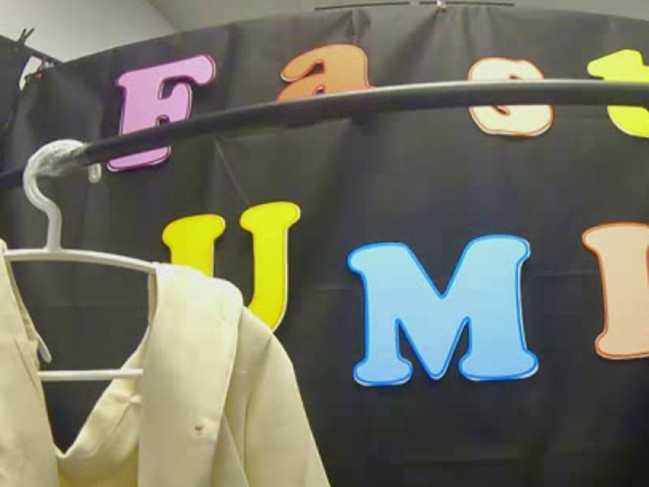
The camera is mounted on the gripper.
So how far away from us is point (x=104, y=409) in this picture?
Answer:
13.6 inches
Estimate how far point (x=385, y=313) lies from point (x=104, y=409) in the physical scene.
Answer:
25.6 inches
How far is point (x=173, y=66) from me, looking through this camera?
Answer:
47.2 inches
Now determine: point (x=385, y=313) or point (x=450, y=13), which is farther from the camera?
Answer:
point (x=450, y=13)
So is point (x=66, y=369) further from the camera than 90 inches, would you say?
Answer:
no
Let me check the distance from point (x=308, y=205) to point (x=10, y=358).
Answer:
30.9 inches
